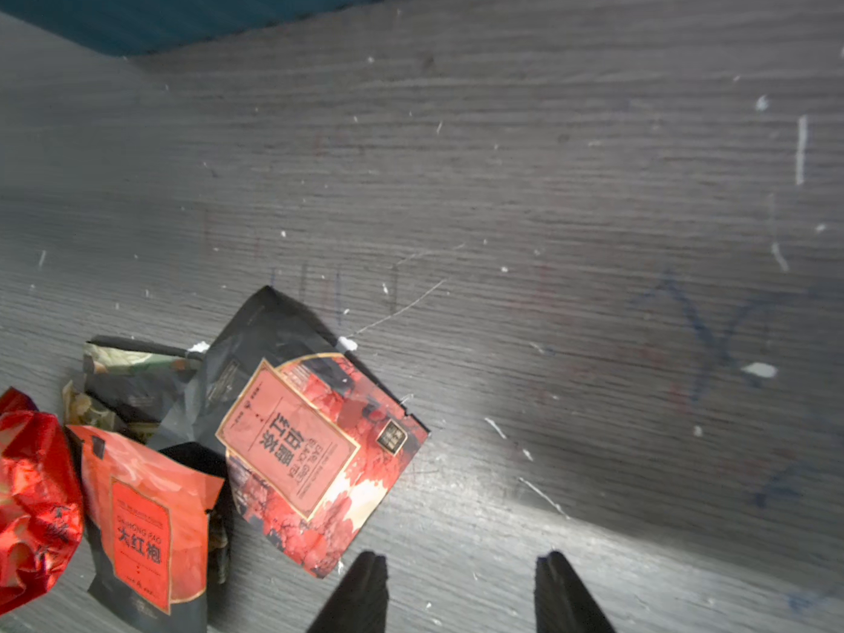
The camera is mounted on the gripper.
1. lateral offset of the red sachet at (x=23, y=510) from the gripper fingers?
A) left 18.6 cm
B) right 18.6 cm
A)
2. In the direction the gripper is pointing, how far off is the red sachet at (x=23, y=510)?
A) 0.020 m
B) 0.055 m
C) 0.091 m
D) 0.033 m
B)
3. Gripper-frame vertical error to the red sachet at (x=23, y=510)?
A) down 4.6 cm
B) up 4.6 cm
A)
